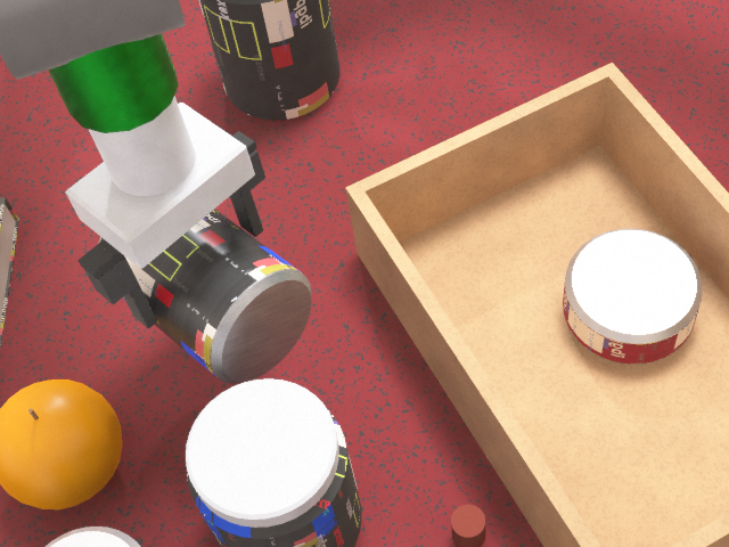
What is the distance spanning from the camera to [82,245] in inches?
32.33

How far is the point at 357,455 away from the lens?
2.351 ft

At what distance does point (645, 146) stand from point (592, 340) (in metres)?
0.138

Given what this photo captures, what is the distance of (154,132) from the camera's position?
0.549m

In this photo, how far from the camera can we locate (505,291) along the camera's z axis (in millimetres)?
766

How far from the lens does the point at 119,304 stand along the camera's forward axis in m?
0.792

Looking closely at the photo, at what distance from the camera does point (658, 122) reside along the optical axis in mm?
739

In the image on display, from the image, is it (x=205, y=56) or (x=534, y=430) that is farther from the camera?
(x=205, y=56)

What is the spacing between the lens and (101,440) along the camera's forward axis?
0.680 m

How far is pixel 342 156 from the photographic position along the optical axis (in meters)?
0.843

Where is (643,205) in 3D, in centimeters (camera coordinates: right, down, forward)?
(19.1, -4.6, 79.3)

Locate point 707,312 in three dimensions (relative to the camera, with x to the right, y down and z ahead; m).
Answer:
(0.221, 0.025, 0.744)

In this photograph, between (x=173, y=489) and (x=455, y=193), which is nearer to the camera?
(x=173, y=489)

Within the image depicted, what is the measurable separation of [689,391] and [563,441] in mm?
86

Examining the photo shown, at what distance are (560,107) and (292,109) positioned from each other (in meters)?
0.202

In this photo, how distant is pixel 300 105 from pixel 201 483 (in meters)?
0.344

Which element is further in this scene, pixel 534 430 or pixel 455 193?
pixel 455 193
